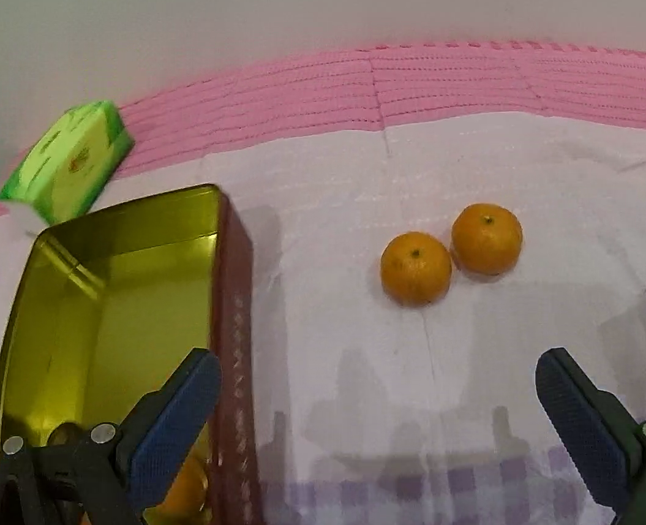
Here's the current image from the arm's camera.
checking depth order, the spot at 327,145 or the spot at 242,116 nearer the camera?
the spot at 327,145

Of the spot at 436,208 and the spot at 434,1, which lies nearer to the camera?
the spot at 436,208

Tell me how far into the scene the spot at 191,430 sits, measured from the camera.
88 mm

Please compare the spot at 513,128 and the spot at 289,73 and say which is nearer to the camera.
the spot at 513,128

